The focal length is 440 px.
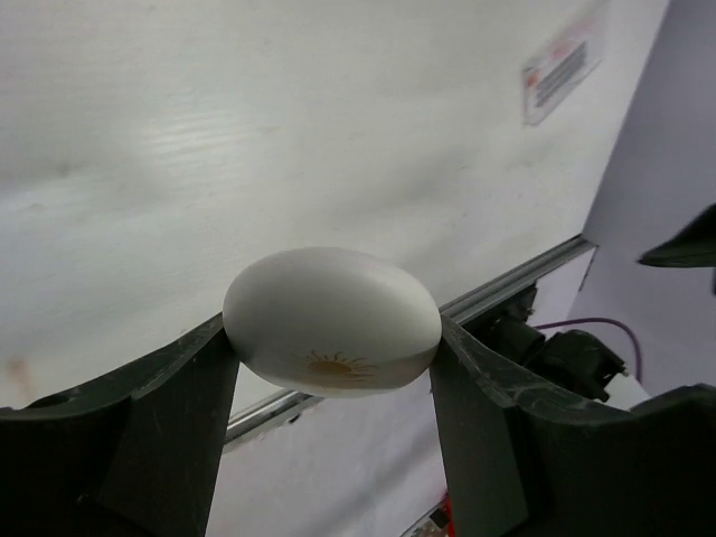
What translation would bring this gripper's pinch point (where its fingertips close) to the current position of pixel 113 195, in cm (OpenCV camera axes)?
(-10.6, -5.3, 5.7)

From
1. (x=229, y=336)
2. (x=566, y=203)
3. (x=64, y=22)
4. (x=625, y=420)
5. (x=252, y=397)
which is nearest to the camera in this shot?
(x=625, y=420)

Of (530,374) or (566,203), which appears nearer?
(530,374)

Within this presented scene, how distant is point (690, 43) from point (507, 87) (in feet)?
1.214

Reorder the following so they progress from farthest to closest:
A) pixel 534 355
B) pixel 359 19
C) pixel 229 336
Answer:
1. pixel 534 355
2. pixel 359 19
3. pixel 229 336

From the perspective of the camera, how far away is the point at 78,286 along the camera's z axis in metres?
0.215

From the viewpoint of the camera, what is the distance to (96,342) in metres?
0.234

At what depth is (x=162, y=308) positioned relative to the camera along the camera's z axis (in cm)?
25.1

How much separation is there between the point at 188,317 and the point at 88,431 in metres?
0.210

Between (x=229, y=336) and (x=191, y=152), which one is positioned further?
(x=191, y=152)

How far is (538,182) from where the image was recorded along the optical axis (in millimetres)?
495

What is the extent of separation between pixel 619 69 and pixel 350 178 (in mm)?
408

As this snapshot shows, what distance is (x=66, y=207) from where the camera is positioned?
19.6 centimetres

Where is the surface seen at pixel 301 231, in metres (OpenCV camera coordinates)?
(-0.032, -0.028, 0.294)

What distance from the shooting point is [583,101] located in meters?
0.478

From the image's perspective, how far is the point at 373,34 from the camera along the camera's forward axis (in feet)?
0.857

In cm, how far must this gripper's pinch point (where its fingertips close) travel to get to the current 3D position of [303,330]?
5.2

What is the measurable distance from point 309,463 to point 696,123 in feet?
2.119

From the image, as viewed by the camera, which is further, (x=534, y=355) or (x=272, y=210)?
(x=534, y=355)

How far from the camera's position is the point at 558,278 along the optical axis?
2.237 ft

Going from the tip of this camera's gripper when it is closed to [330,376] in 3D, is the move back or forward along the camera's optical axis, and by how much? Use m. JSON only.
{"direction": "back", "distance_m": 0.042}

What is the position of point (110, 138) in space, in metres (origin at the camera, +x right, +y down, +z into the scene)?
(-0.107, -0.060, 0.195)

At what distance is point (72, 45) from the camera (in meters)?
0.171

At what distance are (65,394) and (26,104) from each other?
5.74 inches

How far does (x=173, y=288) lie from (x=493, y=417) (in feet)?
0.703

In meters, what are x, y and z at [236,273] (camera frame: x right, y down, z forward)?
(-0.071, 0.000, 0.274)

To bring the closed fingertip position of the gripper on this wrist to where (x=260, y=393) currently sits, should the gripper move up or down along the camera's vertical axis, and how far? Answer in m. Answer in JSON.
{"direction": "down", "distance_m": 0.077}
